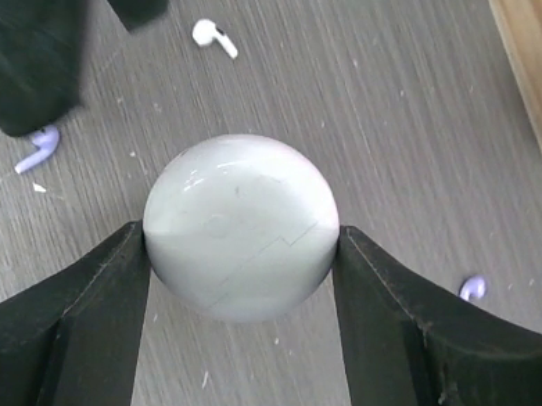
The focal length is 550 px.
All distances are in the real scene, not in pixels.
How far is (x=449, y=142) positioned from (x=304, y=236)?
31.2 centimetres

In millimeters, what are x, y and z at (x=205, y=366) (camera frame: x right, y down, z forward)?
(-40, 99, 336)

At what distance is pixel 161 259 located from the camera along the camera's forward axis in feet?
0.43

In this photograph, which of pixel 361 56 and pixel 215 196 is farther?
pixel 361 56

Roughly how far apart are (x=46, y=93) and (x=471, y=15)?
41.7 cm

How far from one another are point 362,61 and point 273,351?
0.687ft

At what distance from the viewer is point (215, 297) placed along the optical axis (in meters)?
0.13

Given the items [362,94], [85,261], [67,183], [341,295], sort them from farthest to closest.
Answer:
[362,94] → [67,183] → [341,295] → [85,261]

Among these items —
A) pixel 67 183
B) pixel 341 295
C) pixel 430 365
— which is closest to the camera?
pixel 430 365

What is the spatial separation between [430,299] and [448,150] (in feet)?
1.11

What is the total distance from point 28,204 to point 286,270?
0.23m

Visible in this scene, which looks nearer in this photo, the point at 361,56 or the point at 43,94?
the point at 43,94

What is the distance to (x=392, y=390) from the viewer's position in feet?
0.30

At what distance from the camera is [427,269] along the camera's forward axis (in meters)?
0.39

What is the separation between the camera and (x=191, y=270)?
0.13m

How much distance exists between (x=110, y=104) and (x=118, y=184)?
5.0 cm

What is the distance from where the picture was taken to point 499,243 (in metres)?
0.42

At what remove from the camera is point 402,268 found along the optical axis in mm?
110

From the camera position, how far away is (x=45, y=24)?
7.6 cm

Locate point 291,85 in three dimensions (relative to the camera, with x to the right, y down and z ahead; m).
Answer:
(0.014, -0.081, 0.370)

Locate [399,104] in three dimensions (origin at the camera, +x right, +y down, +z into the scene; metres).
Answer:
(0.094, -0.072, 0.398)

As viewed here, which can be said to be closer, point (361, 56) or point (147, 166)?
point (147, 166)

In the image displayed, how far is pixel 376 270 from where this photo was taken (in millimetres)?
107
